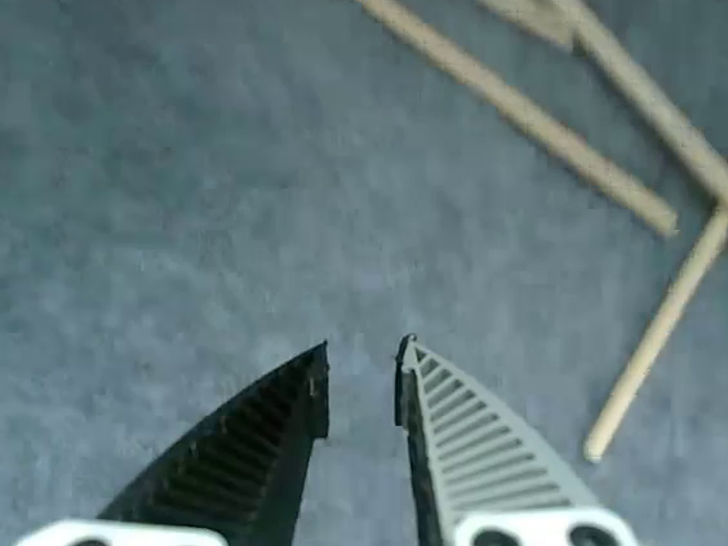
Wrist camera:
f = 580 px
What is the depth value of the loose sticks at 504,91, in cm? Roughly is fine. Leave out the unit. 19
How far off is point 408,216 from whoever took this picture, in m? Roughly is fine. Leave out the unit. 0.19
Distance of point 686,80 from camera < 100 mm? No
